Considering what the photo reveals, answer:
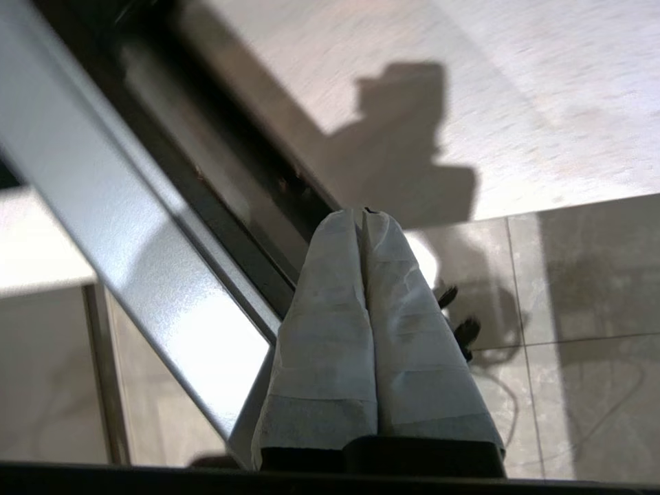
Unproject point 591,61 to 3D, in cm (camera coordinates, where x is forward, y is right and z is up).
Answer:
(33.1, 19.3, 13.8)

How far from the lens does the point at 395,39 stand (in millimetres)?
356

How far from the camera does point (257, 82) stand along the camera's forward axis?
38.1cm

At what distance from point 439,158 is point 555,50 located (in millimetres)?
114

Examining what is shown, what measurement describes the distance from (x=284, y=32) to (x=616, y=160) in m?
0.280

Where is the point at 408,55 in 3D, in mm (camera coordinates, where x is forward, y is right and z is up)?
(355, 62, 154)

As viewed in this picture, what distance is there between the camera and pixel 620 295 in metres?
0.349

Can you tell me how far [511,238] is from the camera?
35.8 centimetres

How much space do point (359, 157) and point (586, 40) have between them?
0.614ft

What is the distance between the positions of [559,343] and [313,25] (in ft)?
1.095

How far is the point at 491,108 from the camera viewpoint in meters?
0.348

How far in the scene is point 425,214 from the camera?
36.9 centimetres

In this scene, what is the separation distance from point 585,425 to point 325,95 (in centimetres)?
35.4

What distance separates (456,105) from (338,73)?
9.9 cm

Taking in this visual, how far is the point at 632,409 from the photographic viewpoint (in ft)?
1.192

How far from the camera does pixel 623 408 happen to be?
0.365 metres

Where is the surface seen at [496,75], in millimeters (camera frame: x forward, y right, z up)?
(345, 128, 133)

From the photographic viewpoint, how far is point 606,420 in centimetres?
37.1
